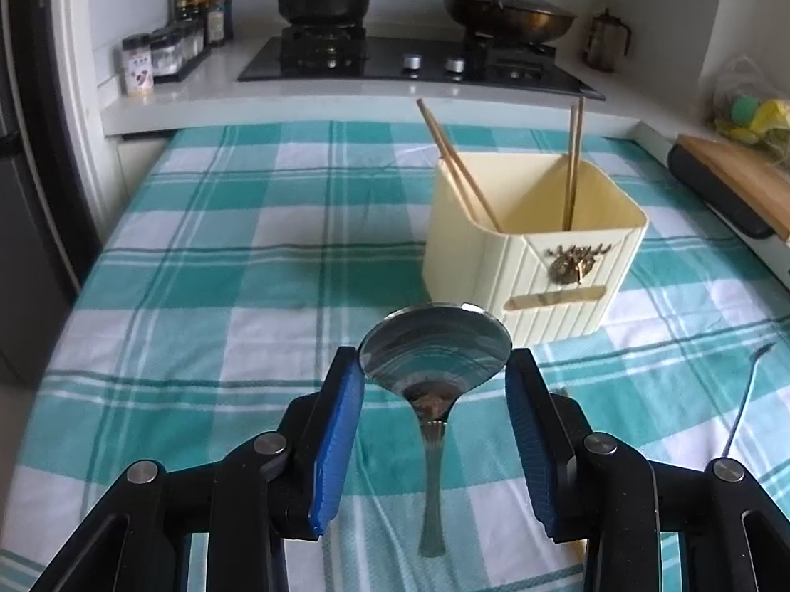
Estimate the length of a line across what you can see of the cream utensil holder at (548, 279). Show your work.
True size ≈ 17.5 cm
Opposite edges: (428, 235), (631, 263)
Apparent size = sqrt((631 - 428)^2 + (263 - 235)^2) = 205 px
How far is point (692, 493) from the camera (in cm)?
6.2
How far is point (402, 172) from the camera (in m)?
0.603
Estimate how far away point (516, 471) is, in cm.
28.1
